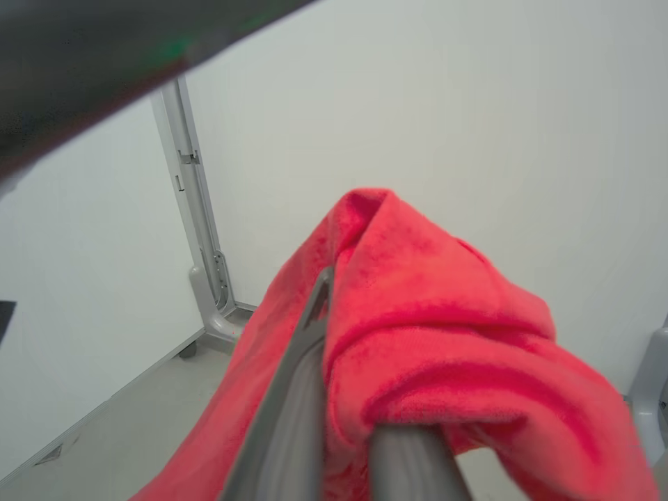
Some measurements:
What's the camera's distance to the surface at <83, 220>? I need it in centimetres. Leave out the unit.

57.1

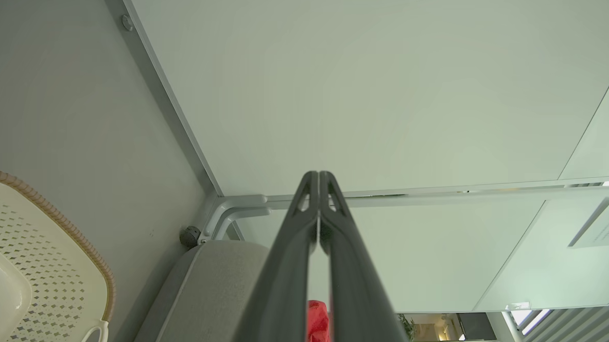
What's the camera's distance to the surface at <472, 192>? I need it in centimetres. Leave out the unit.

79.9

